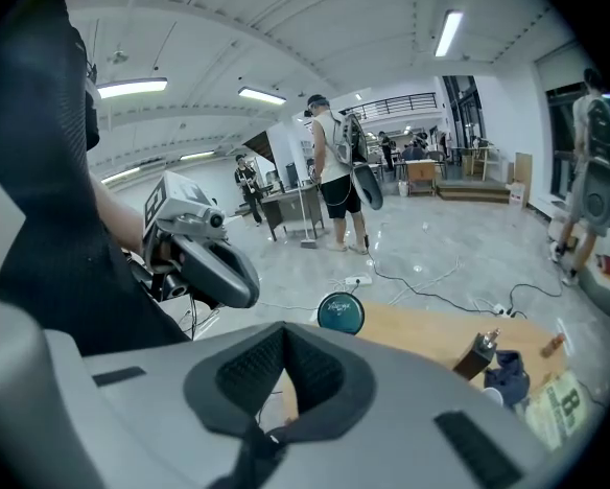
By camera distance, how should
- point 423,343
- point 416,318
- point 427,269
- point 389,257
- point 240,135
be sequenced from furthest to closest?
point 240,135, point 389,257, point 427,269, point 416,318, point 423,343

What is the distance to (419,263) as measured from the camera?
134.4 cm

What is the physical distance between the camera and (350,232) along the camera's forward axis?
2284mm

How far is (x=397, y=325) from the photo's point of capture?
476mm

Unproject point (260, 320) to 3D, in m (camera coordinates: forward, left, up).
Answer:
(1.210, 0.365, -0.638)

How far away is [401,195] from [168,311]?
15.300 ft

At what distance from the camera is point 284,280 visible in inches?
64.42

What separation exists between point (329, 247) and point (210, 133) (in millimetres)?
4283

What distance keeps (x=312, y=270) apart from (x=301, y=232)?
1159 millimetres

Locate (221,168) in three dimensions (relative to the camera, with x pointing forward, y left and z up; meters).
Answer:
(4.434, 2.644, 2.490)

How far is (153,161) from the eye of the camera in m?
2.892

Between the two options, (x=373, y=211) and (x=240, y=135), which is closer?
(x=373, y=211)

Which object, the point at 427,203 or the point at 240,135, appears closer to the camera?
the point at 427,203

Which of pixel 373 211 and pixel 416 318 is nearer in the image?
pixel 416 318

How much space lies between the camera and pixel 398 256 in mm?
1521

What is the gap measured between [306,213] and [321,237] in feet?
1.387

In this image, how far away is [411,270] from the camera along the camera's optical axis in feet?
4.292

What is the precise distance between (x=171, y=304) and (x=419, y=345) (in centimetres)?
243.9

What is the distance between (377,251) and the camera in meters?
1.697

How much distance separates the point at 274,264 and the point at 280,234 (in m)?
1.035

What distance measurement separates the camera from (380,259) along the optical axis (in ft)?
5.120

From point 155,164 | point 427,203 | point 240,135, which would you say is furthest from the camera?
point 240,135

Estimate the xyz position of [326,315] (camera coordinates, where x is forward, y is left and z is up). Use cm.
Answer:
(29.5, -4.4, -13.9)
